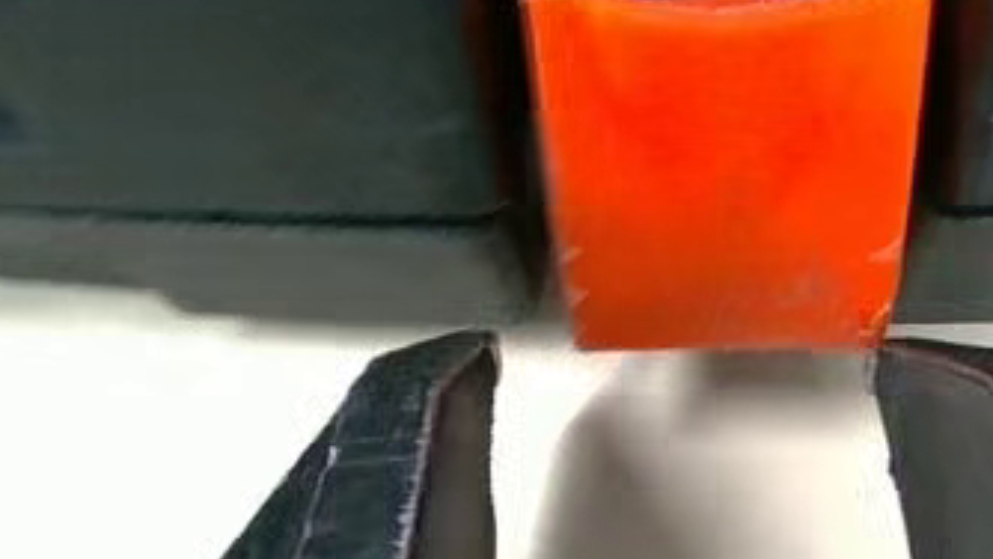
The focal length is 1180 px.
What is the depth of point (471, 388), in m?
0.098
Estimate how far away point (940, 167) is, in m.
0.090
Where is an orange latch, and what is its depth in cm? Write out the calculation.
Position in the image: (729, 138)
Opposite edges: (542, 145), (916, 129)
Apparent size = sqrt((916 - 542)^2 + (145 - 129)^2) = 374 px
Physical size ≈ 2.6 cm
Depth = focal length * physical size / apparent size = 1180 * 2.6 / 374 = 8.2 cm
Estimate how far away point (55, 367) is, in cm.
13.0
